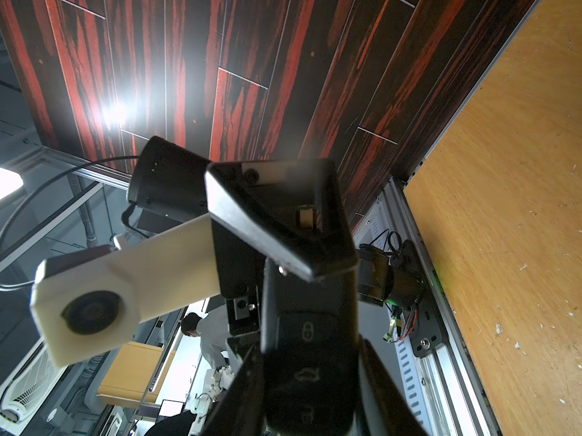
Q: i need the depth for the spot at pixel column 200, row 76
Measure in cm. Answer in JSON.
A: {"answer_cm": 55.4}
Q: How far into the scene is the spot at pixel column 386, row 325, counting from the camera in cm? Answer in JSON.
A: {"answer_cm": 49.4}
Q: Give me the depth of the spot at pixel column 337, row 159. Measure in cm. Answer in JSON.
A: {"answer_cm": 64.2}
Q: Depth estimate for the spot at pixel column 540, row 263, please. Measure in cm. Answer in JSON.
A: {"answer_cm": 26.6}
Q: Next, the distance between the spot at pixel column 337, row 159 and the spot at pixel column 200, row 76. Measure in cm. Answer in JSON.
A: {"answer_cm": 37.2}
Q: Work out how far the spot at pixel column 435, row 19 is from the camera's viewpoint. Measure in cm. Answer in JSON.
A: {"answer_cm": 44.4}
